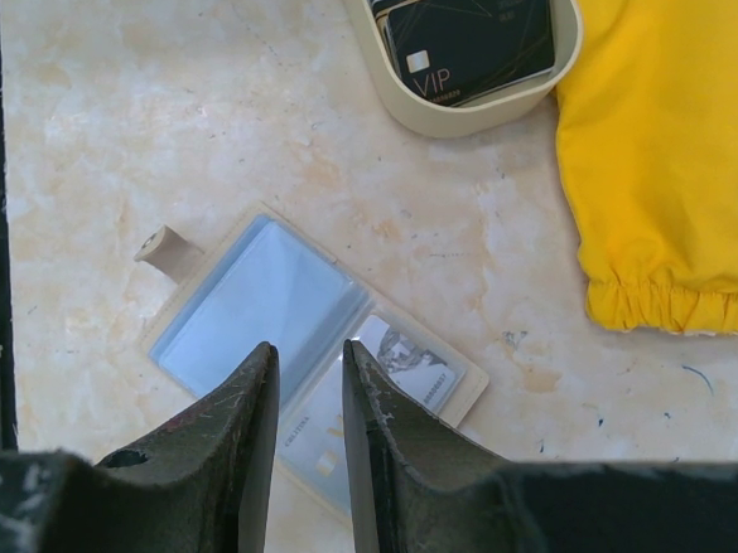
range to the black VIP card at [472, 38]: 284mm
camera depth of the surface at [594, 359]: 299mm
the card holder at [257, 295] z distance from camera: 280mm
the surface at [651, 231] camera depth: 289mm
